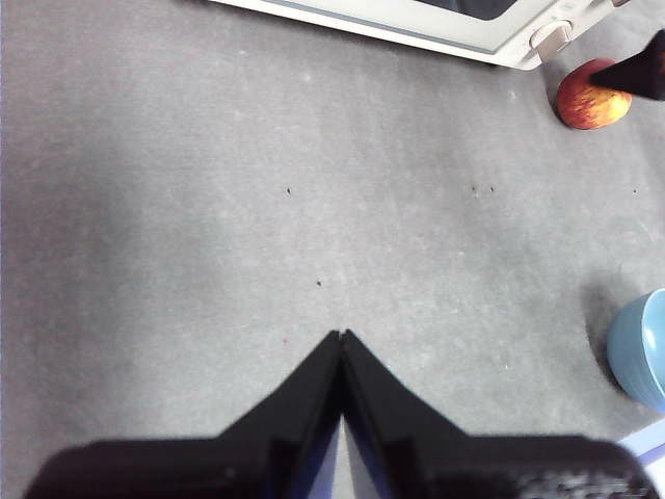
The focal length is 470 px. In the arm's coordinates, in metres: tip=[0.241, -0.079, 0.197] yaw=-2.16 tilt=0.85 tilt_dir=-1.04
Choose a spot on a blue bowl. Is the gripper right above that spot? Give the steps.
Blue bowl: pixel (636, 340)
Where the gripper would land: (200, 408)
Gap right in the image ≈ 0.364 m
Gap up in the image ≈ 0.063 m
Image right, in the arm's axes = (cos(yaw), sin(yaw)) = (cos(-2.16), sin(-2.16)) = (-0.556, -0.831)
Image up, in the arm's axes = (-sin(yaw), cos(yaw)) = (0.831, -0.556)
Move = gap right × image right + gap up × image up = 0.364 × (-0.556, -0.831) + 0.063 × (0.831, -0.556) = (-0.150, -0.338) m
Goal = tip + move = (0.241, -0.079) + (-0.150, -0.338) = (0.091, -0.417) m
Length of the move = √((-0.150)² + (-0.338)²) = 0.370 m
Lined up (within 0.02 m)? 0.370 ≥ 0.02, so no
